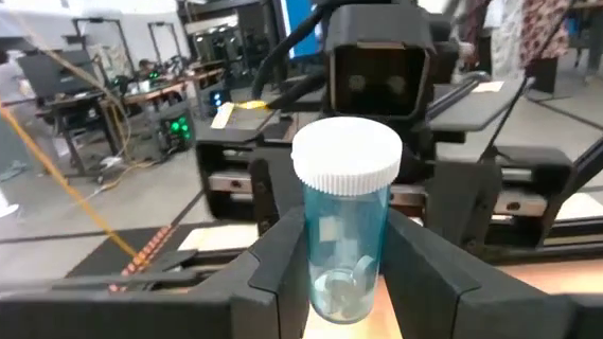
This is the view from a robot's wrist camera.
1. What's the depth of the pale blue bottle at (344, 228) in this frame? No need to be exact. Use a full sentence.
The range from the camera to the pale blue bottle at (344, 228) is 9 centimetres.
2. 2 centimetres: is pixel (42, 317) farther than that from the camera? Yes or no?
Yes.
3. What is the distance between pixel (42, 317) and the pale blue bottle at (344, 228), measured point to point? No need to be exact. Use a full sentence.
A string stretched from pixel (42, 317) to the pale blue bottle at (344, 228) would measure 6 centimetres.
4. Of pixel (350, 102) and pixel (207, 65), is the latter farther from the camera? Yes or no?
Yes.
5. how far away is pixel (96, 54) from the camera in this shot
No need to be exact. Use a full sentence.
Pixel (96, 54) appears at a camera distance of 402 centimetres.
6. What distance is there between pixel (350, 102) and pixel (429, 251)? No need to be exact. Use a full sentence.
The distance of pixel (350, 102) from pixel (429, 251) is about 12 centimetres.
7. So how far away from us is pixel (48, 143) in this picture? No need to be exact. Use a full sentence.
Pixel (48, 143) has a depth from the camera of 387 centimetres.
